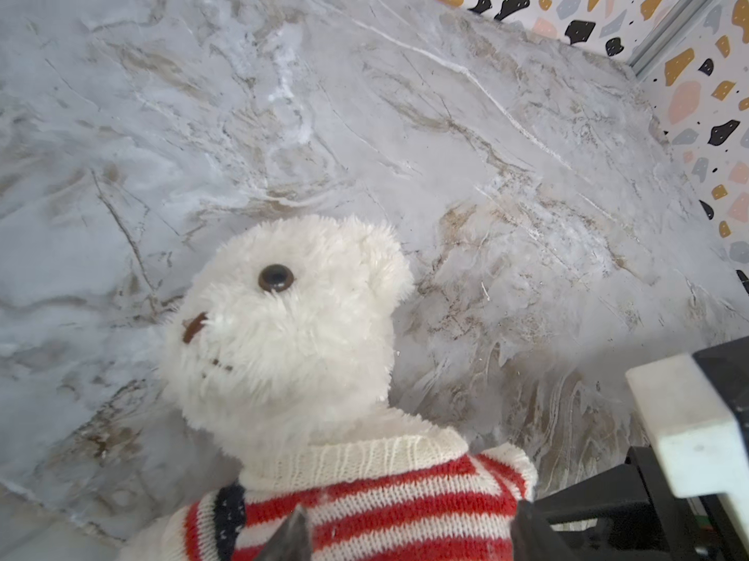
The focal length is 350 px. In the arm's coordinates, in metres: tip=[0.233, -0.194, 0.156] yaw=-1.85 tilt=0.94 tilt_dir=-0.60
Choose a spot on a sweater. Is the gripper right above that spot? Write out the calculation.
Sweater: pixel (409, 504)
Spot straight below the gripper: (356, 518)
Error right in the picture ≈ 0.019 m
Error up in the picture ≈ 0.004 m
Picture right, in the arm's axes = (cos(yaw), sin(yaw)) = (cos(-1.85), sin(-1.85)) = (-0.276, -0.961)
Picture up, in the arm's axes = (-sin(yaw), cos(yaw)) = (0.961, -0.276)
Move = error right · picture right + error up · picture up = 0.019 · (-0.276, -0.961) + 0.004 · (0.961, -0.276) = (-0.001, -0.019) m
Goal = tip + move = (0.233, -0.194) + (-0.001, -0.019) = (0.232, -0.213) m
Length of the move = √((-0.001)² + (-0.019)²) = 0.019 m
Lined up (within 0.02 m)? 0.019 < 0.02, so yes
